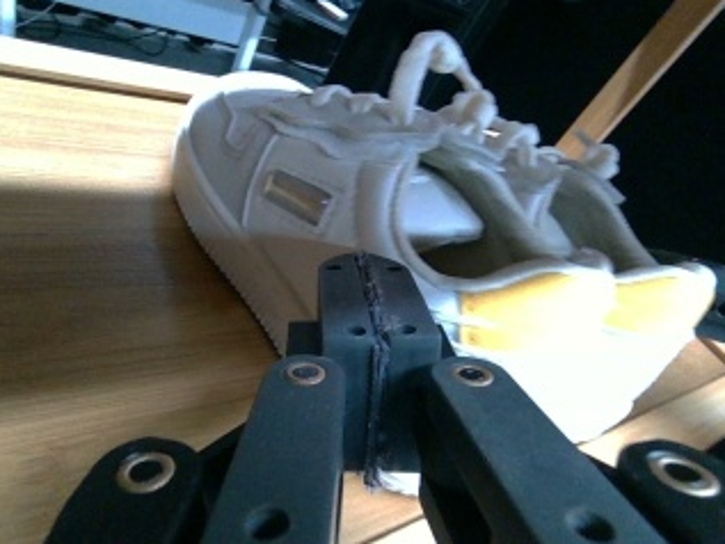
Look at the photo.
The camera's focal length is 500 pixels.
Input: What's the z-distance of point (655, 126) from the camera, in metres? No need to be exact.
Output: 1.06 m
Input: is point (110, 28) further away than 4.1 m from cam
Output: no
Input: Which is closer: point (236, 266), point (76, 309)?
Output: point (76, 309)
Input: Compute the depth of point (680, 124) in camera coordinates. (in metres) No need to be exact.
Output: 1.03 m
